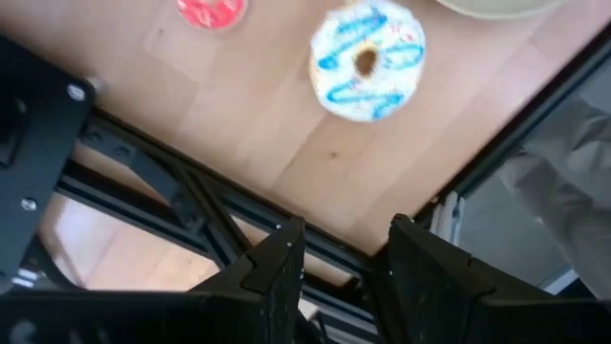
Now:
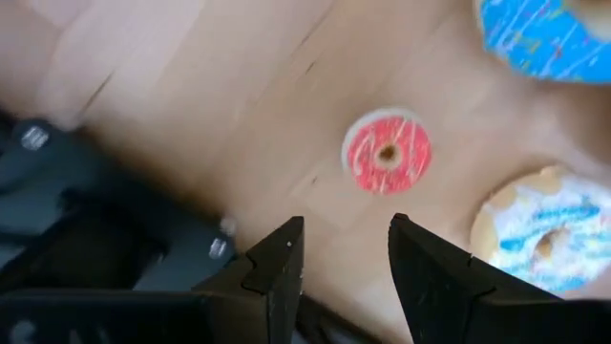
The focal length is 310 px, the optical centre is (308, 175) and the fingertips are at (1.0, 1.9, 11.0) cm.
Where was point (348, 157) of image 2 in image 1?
out of view
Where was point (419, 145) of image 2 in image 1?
out of view
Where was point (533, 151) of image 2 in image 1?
out of view
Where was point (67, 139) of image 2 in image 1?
out of view
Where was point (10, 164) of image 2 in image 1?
out of view
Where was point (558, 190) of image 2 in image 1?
[353, 5]
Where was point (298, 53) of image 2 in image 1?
out of view
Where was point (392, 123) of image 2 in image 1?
out of view
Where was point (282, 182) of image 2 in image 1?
[131, 35]
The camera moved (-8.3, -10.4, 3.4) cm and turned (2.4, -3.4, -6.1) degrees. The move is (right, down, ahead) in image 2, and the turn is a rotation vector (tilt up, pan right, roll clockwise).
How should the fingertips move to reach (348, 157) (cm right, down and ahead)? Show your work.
In image 1: out of view, so can't triangulate
Depth ≈ 16.4 cm
Right of the camera = (x − centre x) × depth ÷ focal length = (348 − 308) × 16.4 ÷ 310 = 2.1 cm
Down from the camera = (y − centre y) × depth ÷ focal length = (157 − 175) × 16.4 ÷ 310 = -1.0 cm
Offset = (right, down, depth) − fingertips = (2.1, -1.0, 16.4) − (1.0, 1.9, 11.0) = (1.1, -2.9, 5.4) cm
Between the fingers? no
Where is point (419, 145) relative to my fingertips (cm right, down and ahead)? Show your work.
In image 1: out of view, so can't triangulate
Depth ≈ 16.2 cm
Right of the camera = (x − centre x) × depth ÷ focal length = (419 − 308) × 16.2 ÷ 310 = 5.8 cm
Down from the camera = (y − centre y) × depth ÷ focal length = (145 − 175) × 16.2 ÷ 310 = -1.6 cm
Offset = (right, down, depth) − fingertips = (5.8, -1.6, 16.2) − (1.0, 1.9, 11.0) = (4.8, -3.5, 5.2) cm
Between the fingers? no
